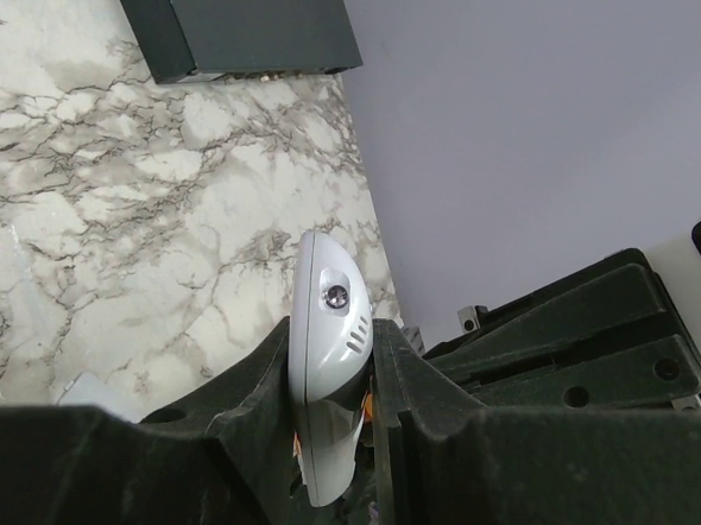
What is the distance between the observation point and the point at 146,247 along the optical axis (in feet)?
1.119

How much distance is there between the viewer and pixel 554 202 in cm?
72.0

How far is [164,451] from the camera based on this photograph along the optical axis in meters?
0.041

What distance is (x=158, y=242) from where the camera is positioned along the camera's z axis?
0.352 meters

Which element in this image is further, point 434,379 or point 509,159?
point 509,159

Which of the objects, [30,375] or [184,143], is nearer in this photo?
[30,375]

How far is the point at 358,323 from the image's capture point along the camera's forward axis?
0.350 feet

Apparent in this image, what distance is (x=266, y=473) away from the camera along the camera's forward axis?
83 millimetres

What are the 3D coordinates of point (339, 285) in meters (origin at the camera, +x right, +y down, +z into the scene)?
(-0.003, 0.005, 0.109)

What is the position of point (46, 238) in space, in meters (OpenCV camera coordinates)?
(-0.178, -0.014, 0.275)

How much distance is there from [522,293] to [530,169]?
0.205 meters

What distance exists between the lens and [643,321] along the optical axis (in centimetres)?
17.4

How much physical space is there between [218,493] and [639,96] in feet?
2.540

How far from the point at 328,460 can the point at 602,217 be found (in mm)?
708

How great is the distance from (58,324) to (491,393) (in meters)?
0.244

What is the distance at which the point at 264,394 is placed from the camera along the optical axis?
8.5 cm

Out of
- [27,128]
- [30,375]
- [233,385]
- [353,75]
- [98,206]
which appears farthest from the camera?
[353,75]

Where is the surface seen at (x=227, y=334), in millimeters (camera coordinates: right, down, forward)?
(-106, 62, 401)

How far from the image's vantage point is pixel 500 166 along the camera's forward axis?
73.7 cm

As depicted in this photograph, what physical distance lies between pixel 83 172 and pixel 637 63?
2.294 ft

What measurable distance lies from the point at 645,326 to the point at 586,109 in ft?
1.990

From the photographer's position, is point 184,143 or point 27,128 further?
point 184,143

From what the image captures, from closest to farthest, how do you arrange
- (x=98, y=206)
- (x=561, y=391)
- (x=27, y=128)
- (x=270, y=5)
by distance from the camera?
(x=561, y=391)
(x=27, y=128)
(x=98, y=206)
(x=270, y=5)
